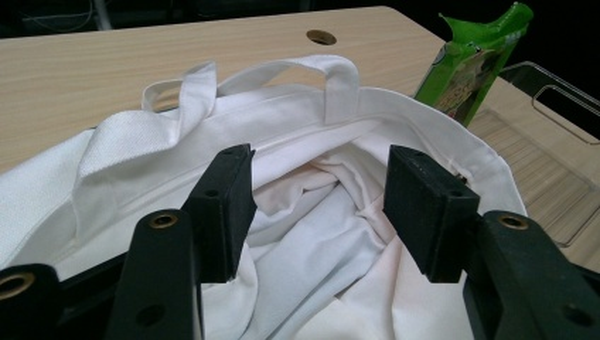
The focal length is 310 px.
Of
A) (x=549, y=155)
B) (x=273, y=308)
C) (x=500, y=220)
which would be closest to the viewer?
(x=500, y=220)

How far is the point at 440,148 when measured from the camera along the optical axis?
0.221 m

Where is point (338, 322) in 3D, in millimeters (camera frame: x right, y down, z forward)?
(25, 97, 194)

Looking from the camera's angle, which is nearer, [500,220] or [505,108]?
[500,220]

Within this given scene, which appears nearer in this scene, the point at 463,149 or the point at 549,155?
the point at 463,149

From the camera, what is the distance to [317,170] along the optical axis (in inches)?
10.30

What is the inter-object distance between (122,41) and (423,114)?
1.195 ft

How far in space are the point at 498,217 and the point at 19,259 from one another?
0.501 feet

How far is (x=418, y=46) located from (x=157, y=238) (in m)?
0.576

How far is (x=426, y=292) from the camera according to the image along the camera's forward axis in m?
0.206

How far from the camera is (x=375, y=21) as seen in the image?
0.571m

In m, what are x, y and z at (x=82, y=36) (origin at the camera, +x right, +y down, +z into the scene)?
(-0.261, -0.161, 0.366)

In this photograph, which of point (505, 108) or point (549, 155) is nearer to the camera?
point (549, 155)

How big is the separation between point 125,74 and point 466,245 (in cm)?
36.9

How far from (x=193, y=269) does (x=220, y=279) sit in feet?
0.083

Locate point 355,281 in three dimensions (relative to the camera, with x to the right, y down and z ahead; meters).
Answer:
(0.039, 0.077, 0.214)

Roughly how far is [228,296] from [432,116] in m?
0.179

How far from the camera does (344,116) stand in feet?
0.749

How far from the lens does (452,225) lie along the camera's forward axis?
8.0 centimetres

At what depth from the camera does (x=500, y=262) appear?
6.3cm

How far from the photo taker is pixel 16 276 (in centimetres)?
6.1

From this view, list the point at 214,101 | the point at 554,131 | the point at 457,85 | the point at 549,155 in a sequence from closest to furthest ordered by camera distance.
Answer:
the point at 214,101, the point at 457,85, the point at 549,155, the point at 554,131

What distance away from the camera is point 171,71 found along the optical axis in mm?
354
